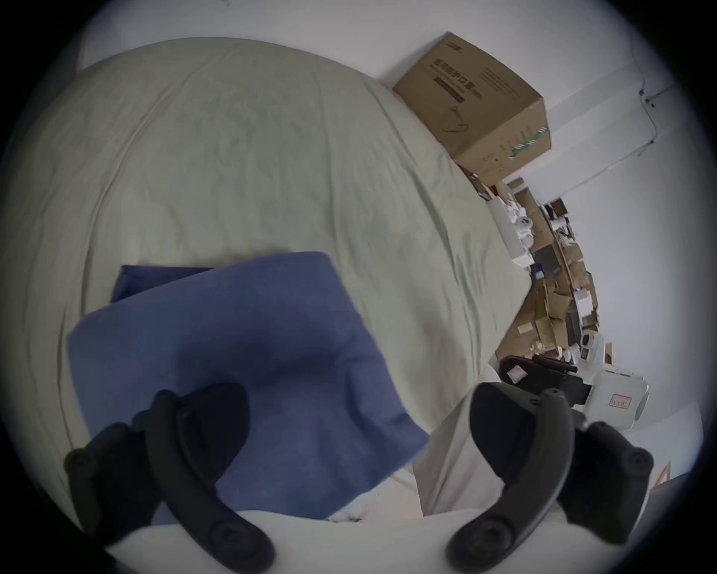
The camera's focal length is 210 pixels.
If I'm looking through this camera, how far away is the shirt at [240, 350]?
Looks like 11.8 cm.

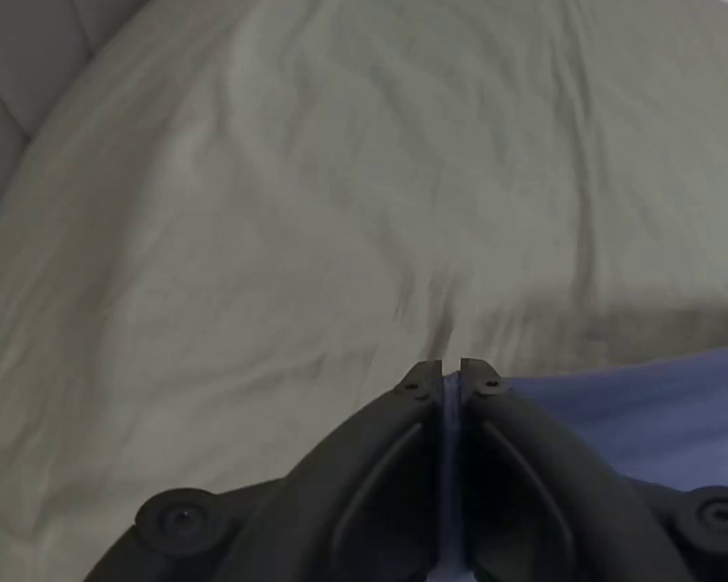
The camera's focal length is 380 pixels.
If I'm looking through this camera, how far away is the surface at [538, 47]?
Looks like 31.2 cm.

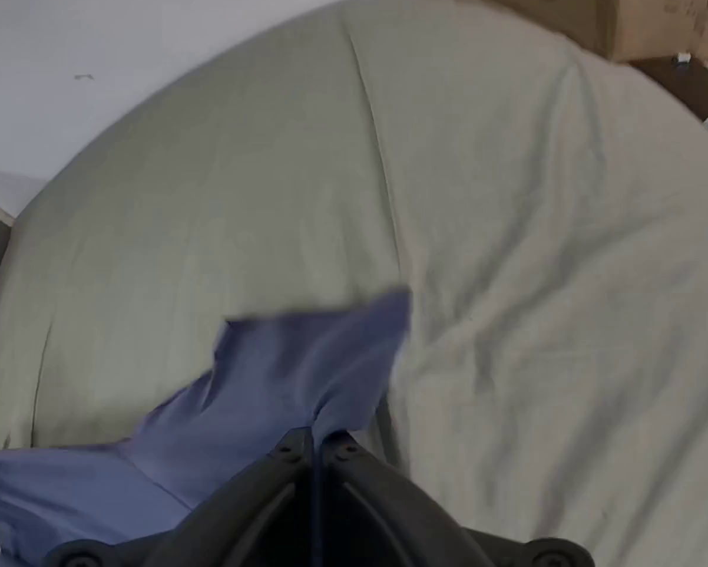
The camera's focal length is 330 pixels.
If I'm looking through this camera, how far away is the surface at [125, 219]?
Looks like 42.5 cm.

